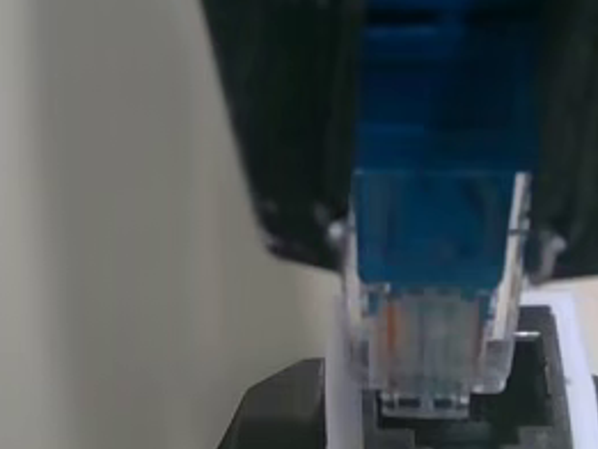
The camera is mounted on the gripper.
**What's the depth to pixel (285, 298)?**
I'd estimate 10.5 centimeters.

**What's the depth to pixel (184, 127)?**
I'd estimate 11.7 centimeters.

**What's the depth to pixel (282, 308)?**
I'd estimate 10.5 centimeters.

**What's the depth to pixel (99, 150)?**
I'd estimate 11.5 centimeters.

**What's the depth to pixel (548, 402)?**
I'd estimate 6.8 centimeters.

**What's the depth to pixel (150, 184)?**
I'd estimate 11.2 centimeters.

